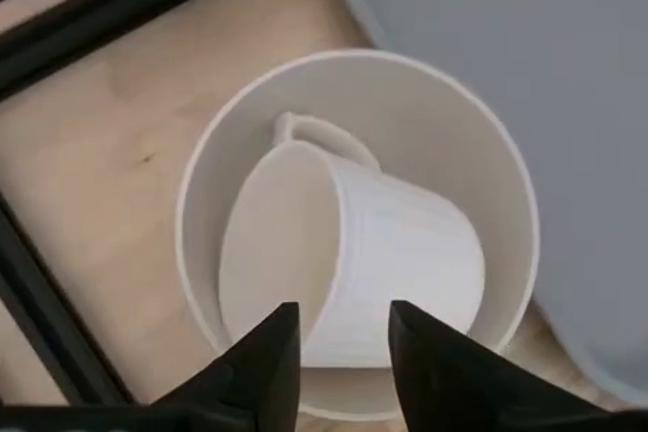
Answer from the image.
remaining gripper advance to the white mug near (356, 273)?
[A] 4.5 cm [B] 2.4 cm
A
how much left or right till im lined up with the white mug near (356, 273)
Right 0.6 cm
